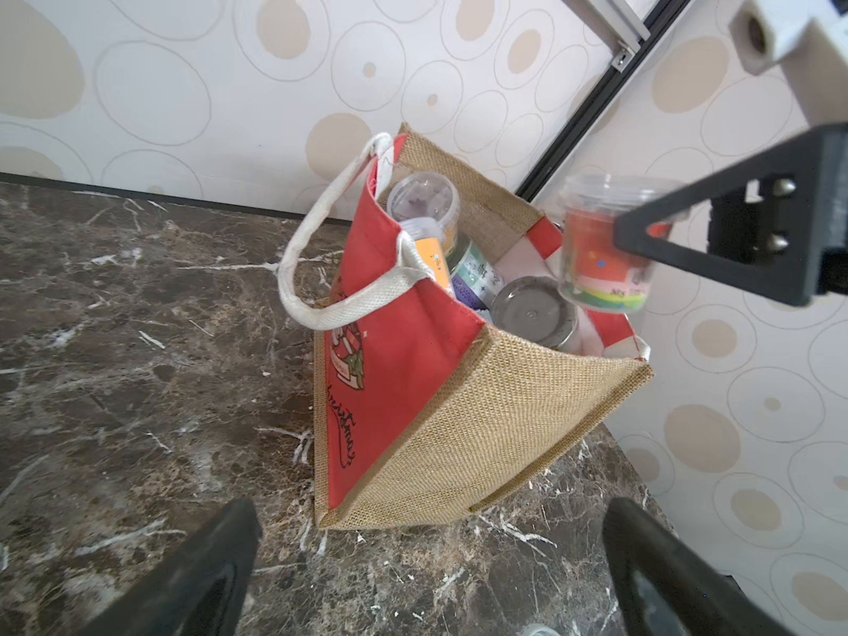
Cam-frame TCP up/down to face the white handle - Up.
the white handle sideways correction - Left by 1.1 cm.
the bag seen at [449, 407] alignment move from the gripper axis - Right by 1.2 cm / down by 5.6 cm.
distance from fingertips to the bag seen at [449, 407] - 12.2 cm.
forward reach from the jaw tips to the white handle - 13.1 cm.
